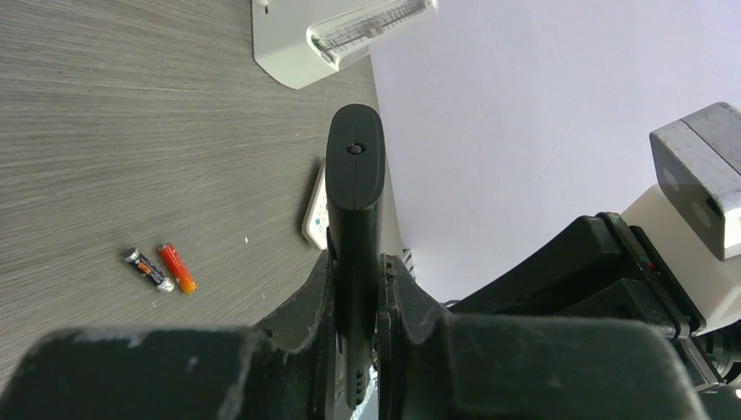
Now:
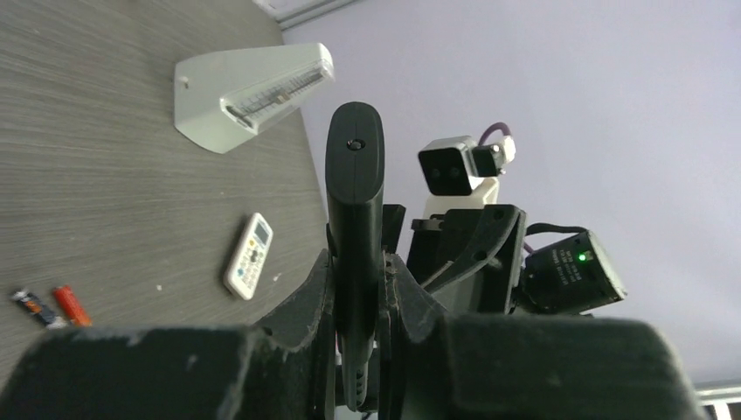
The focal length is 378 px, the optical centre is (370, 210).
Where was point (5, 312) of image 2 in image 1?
[120, 273]
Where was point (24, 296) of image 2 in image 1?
[136, 258]
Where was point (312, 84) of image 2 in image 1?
[410, 16]
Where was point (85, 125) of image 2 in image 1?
[172, 61]
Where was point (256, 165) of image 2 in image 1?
[327, 101]
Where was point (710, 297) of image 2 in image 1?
out of view
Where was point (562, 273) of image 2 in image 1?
moved
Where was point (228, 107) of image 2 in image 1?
[314, 39]
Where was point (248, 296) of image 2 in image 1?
[323, 245]
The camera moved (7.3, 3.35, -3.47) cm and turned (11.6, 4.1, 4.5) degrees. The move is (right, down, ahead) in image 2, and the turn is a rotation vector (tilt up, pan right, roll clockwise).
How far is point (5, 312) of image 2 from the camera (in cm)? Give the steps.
Match in image 1: (120, 273)
Lens distortion: small
Corrected for the turn = (120, 273) rotated by (-11.6, -4.1, -4.5) degrees = (71, 385)
Shift in y = 385 - 312 = 73 px
Pixels from centre = 385 - 210 = 175 px
Depth = (focal length * move down - pixels from centre * move ahead) / shift = (378 * 3.35 - 175 * (-3.47)) / 73 = (1266.3 - (-607.25)) / 73 = 1873.55 / 73 = 25.7 cm
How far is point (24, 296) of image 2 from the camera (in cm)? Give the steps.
Match in image 1: (136, 258)
Lens distortion: small
Corrected for the turn = (136, 258) rotated by (-11.6, -4.1, -4.5) degrees = (90, 365)
Shift in y = 365 - 296 = 69 px
Pixels from centre = 365 - 210 = 155 px
Depth = (focal length * move down - pixels from centre * move ahead) / shift = (378 * 3.35 - 155 * (-3.47)) / 69 = (1266.3 - (-537.85)) / 69 = 1804.15 / 69 = 26.1 cm
